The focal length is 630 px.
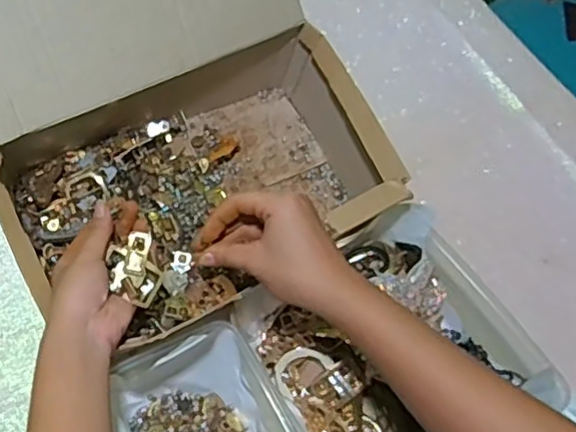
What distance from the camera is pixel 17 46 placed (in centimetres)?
50.1

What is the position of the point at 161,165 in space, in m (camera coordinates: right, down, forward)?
(-0.127, -0.050, 0.621)

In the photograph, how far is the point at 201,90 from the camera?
2.131 ft

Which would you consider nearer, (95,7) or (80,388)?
(80,388)

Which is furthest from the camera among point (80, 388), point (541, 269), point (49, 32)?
point (541, 269)

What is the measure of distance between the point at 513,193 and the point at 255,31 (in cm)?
30.6

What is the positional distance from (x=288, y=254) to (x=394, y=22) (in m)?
0.44

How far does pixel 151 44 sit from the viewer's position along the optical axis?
0.55m

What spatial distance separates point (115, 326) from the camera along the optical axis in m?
0.44

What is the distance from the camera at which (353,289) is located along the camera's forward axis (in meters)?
0.44

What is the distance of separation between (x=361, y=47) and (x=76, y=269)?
0.45 m

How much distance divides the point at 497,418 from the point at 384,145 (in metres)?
0.25

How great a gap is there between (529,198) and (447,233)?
85mm

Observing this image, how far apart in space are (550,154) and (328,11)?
283 millimetres

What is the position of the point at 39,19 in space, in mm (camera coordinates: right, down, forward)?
(-212, -169, 506)

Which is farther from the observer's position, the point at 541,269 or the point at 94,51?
the point at 541,269

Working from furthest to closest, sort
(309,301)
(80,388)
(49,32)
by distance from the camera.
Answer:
(49,32)
(309,301)
(80,388)

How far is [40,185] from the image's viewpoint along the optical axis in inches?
22.57

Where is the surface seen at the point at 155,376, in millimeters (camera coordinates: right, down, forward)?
(-115, 137, 539)

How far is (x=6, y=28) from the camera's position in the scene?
49.4 centimetres

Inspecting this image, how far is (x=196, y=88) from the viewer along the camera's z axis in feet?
2.10

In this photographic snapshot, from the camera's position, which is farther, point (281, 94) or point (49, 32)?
point (281, 94)

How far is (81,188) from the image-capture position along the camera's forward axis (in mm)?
579
